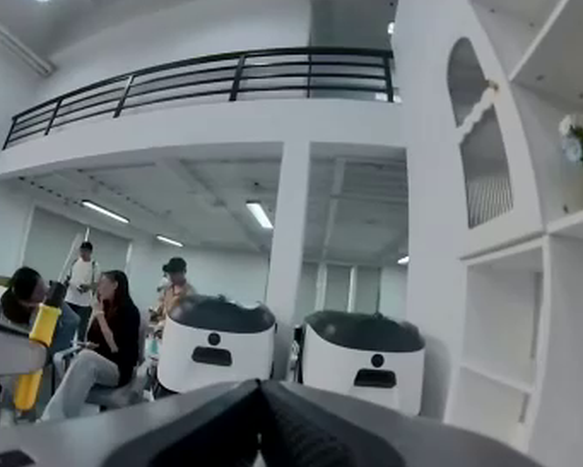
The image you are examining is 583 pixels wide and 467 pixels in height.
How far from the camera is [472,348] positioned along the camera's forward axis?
531 millimetres

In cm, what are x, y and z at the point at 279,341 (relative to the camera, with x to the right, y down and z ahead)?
(-7.3, 72.8, 164.0)

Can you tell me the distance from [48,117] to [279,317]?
178.57 inches

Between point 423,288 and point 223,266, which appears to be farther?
point 223,266

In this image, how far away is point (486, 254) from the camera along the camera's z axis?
0.503 meters

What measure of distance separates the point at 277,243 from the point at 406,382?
1.215 meters

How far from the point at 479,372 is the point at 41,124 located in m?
5.305

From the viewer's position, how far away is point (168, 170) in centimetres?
276.6

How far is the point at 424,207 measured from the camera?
1.552 m

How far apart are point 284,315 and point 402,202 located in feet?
8.820

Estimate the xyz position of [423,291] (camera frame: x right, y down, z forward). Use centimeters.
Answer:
(78.7, 33.5, 143.1)

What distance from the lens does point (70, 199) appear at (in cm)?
425.9

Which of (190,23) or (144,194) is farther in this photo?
(144,194)

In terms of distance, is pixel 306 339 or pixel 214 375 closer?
pixel 214 375

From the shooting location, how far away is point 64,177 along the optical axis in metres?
2.996

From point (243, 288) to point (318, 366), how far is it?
4.993 m

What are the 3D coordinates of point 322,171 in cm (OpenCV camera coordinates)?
(35.2, -69.8, 288.7)

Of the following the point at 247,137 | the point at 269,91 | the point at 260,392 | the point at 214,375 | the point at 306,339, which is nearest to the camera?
the point at 260,392

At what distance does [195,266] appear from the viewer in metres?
5.878

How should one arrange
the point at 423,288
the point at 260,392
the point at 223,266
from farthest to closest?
the point at 223,266
the point at 423,288
the point at 260,392

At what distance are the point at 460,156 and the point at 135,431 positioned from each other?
805mm

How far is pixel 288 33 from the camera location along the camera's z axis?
2873 millimetres

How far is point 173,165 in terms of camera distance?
8.934 feet
